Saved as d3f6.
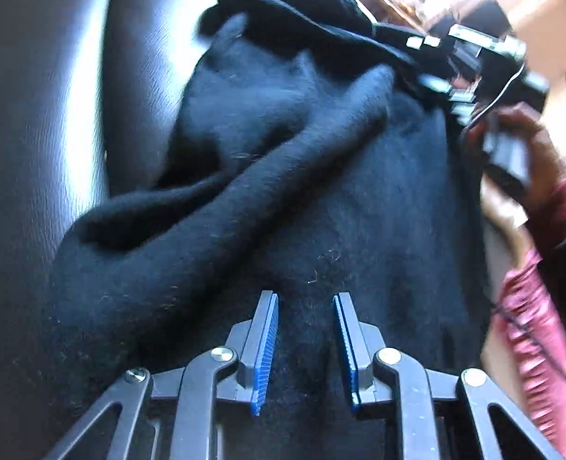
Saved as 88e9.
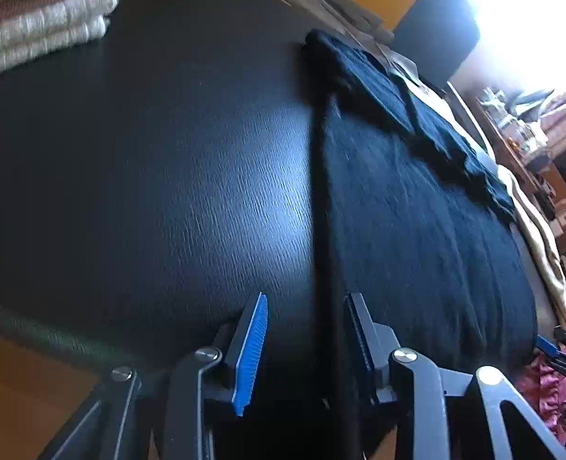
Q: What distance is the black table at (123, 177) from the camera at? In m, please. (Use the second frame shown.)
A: 0.125m
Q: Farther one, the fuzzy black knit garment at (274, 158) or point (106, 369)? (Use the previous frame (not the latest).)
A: the fuzzy black knit garment at (274, 158)
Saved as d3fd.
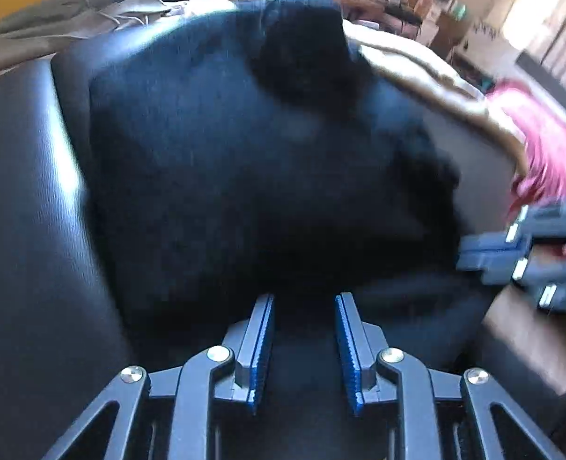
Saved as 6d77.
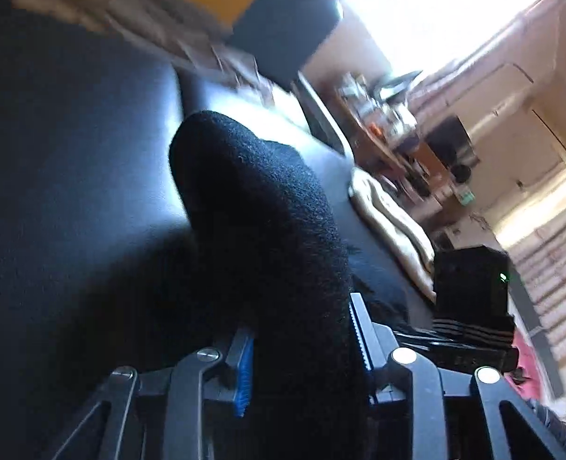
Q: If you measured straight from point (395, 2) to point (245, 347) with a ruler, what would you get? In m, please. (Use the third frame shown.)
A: 2.085m
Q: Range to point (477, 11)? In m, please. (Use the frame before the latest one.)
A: 1.706m
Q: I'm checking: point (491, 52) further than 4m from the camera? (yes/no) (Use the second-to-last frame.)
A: no
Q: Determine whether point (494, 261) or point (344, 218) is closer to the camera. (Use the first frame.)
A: point (344, 218)
